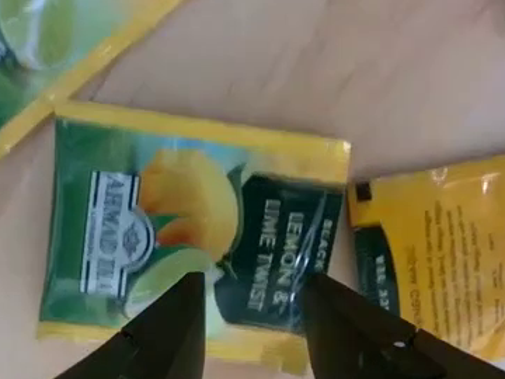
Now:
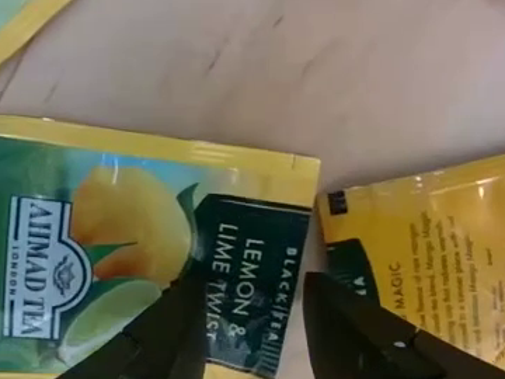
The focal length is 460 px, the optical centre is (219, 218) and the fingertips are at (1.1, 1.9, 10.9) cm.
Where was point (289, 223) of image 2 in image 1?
[325, 199]
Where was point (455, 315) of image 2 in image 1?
[460, 292]
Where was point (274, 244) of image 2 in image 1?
[312, 218]
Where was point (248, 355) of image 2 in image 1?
[290, 319]
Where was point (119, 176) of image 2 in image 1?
[181, 155]
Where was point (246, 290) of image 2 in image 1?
[290, 260]
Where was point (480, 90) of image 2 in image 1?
[487, 102]
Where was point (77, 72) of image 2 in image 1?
[155, 80]
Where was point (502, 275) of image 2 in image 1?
[502, 258]
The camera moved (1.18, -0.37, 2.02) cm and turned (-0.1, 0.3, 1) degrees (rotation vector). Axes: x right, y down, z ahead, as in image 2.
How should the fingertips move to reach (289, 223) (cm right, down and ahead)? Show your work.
Same point in image 1: (325, 199)
Lens distortion: small
Corrected for the turn = (325, 199) rotated by (0.1, -0.3, -1) degrees = (322, 196)
Shift in x = 322 - 289 = 33 px
Pixels from centre = 322 - 219 = 103 px
Depth = (focal length * move right - pixels from centre * move ahead) / shift = (460 * 1.18 - 103 * 2.02) / 33 = (542.8 - 208.06) / 33 = 334.74 / 33 = 10.1 cm
Right of the camera = (x - centre x) * depth / focal length = (289 - 219) * 10.1 / 460 = 1.5 cm
Down from the camera = (y - centre y) * depth / focal length = (223 - 218) * 10.1 / 460 = 0.1 cm
From the fingertips = (right, down, depth) - fingertips = (1.5, 0.1, 10.1) - (1.1, 1.9, 10.9) = (0.4, -1.8, -0.8) cm
Between the fingers? no
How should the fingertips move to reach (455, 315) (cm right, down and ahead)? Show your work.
Same point in image 1: (460, 292)
Lens distortion: small
Corrected for the turn = (460, 292) rotated by (0.1, -0.3, -1) degrees = (458, 287)
Shift in y = 287 - 315 = -28 px
Pixels from centre = 287 - 218 = 69 px
Depth = (focal length * move down - pixels from centre * move ahead) / shift = (460 * (-0.37) - 69 * 2.02) / (-28) = (-170.2 - 139.38) / (-28) = -309.58 / (-28) = 11.1 cm
Right of the camera = (x - centre x) * depth / focal length = (455 - 219) * 11.1 / 460 = 5.7 cm
Down from the camera = (y - centre y) * depth / focal length = (315 - 218) * 11.1 / 460 = 2.3 cm
From the fingertips = (right, down, depth) - fingertips = (5.7, 2.3, 11.1) - (1.1, 1.9, 10.9) = (4.6, 0.4, 0.2) cm
Between the fingers? maybe
